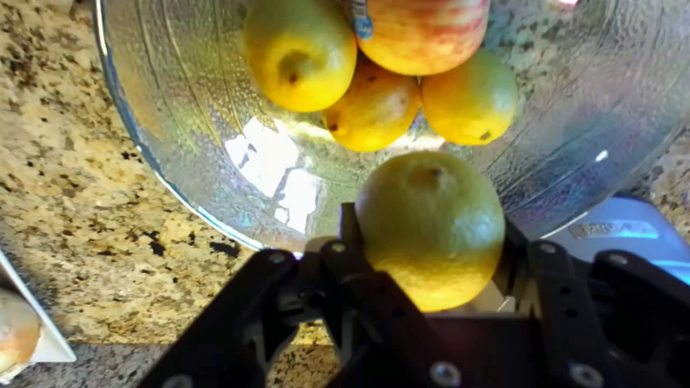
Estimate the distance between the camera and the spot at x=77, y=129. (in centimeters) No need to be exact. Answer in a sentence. The depth is 30 cm.
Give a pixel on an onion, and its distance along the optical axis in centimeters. x=15, y=326, 36 cm
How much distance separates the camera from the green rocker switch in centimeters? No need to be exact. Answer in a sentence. I don't see the green rocker switch anywhere in the frame.
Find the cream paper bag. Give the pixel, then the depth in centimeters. The camera can't see the cream paper bag from here.
